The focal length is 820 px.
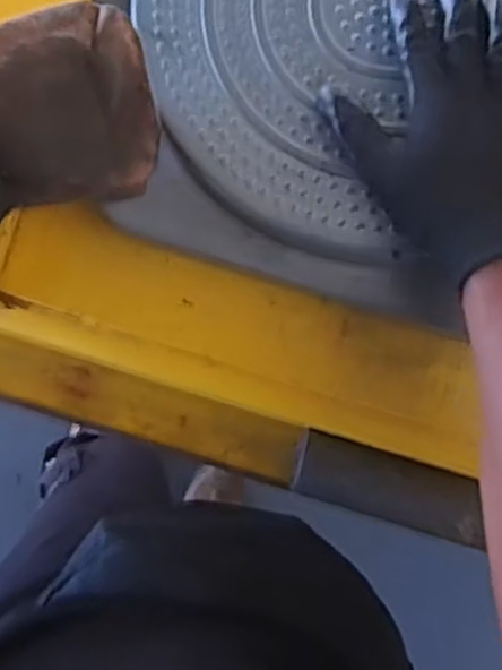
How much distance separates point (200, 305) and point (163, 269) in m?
0.036

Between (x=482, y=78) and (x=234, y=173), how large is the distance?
0.548 feet

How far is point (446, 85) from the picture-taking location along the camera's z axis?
511mm

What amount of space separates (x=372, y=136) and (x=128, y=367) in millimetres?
229

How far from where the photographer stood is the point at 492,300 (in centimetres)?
46.2

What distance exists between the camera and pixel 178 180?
54.6 centimetres

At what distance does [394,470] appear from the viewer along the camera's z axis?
60.7 centimetres

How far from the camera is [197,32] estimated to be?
54.2cm

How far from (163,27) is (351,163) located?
0.514 ft

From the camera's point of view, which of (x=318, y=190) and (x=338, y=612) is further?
(x=338, y=612)

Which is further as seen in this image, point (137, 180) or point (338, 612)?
point (338, 612)

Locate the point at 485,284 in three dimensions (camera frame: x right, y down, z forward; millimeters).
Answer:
(130, -29, 465)

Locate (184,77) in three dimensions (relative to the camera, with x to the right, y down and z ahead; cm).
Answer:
(-4.4, -17.2, 53.8)

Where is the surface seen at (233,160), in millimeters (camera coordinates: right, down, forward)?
(-12, -115, 534)

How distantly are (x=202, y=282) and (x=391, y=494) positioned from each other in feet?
0.685

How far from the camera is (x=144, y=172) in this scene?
0.546 metres

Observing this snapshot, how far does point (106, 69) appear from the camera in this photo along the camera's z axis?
47.9 centimetres

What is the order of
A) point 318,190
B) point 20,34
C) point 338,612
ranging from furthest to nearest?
point 338,612, point 318,190, point 20,34

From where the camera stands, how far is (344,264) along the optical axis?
54.8cm

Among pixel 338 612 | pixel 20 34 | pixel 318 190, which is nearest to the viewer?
pixel 20 34

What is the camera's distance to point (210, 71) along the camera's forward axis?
0.540 m

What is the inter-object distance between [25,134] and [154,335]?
6.59 inches
